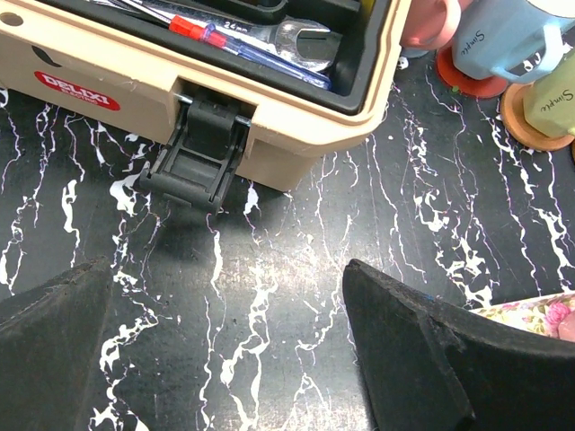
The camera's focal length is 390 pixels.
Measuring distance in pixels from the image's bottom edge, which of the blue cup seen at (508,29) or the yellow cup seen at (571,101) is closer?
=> the yellow cup
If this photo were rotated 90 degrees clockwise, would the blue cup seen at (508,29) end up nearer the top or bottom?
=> bottom
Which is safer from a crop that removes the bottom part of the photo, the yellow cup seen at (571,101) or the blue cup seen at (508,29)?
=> the blue cup
